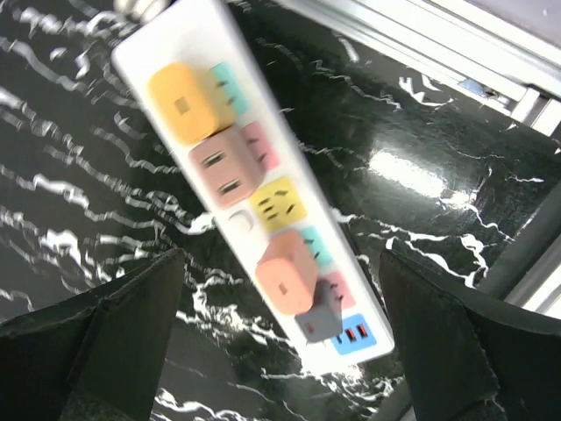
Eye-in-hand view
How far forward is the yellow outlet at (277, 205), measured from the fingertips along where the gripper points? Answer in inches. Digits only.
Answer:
3.3
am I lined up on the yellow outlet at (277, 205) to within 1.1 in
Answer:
No
